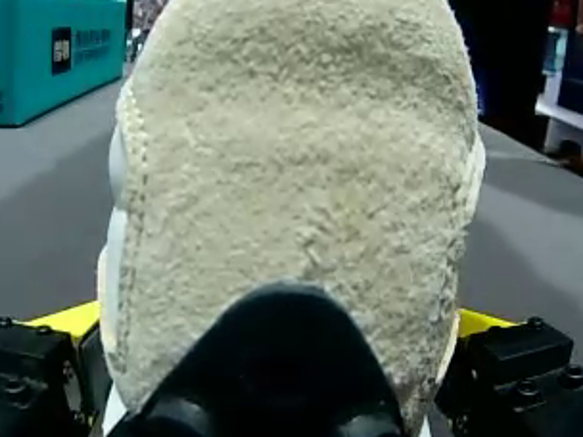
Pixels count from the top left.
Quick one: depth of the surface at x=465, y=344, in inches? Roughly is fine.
The surface at x=465, y=344 sits about 3 inches away.
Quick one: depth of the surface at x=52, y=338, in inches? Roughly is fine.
The surface at x=52, y=338 sits about 3 inches away.
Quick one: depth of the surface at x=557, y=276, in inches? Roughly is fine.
The surface at x=557, y=276 sits about 8 inches away.
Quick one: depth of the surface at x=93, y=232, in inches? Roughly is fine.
The surface at x=93, y=232 sits about 8 inches away.
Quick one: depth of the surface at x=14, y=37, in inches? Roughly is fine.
The surface at x=14, y=37 sits about 12 inches away.
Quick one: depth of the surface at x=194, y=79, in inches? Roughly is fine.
The surface at x=194, y=79 sits about 2 inches away.
